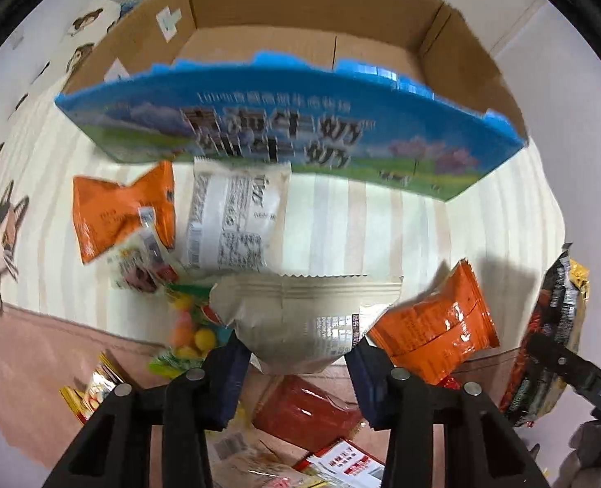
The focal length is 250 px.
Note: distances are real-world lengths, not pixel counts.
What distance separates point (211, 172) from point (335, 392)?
0.695ft

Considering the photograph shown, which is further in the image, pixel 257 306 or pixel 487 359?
pixel 487 359

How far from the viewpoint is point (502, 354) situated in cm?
21.1

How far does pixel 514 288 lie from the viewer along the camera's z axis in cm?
22.4

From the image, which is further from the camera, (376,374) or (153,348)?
(153,348)

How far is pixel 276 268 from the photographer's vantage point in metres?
0.200

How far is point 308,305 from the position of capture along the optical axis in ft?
0.293

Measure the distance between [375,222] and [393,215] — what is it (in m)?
0.020

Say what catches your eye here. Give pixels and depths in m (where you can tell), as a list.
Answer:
- open cardboard milk carton box [294, 116]
- striped bedspread [376, 227]: 0.218 m
- beige snack pouch [302, 318]: 0.088 m

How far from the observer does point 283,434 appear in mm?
173

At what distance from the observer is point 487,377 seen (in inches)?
8.04

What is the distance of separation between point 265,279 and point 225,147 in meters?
0.141

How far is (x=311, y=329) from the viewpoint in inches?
3.45

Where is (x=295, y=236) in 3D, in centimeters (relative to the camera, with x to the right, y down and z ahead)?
(-0.4, -0.6, 20.7)

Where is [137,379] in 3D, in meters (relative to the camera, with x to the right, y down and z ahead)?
(-0.138, 0.111, 0.163)

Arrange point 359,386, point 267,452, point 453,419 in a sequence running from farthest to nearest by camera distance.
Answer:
point 267,452 > point 359,386 > point 453,419

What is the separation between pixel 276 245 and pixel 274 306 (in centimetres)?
11.6

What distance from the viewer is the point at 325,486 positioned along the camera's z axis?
166 mm
